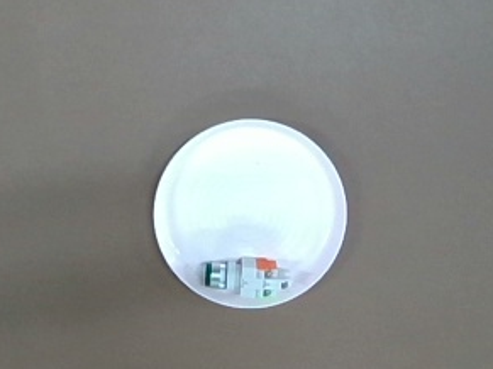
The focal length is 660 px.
For moving the green button to the pink plate at column 251, row 192, state the direction in the image: up or down.
(a) up
(b) down
a
Does the pink plate at column 251, row 192 have a width below 11 cm?
(a) No
(b) Yes
a
